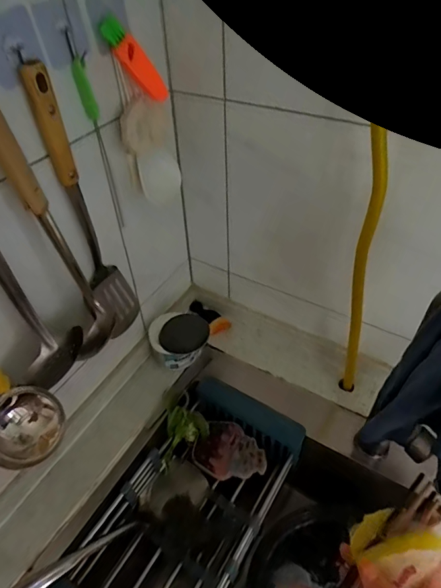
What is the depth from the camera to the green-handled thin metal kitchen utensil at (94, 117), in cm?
48.7
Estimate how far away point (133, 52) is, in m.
0.44
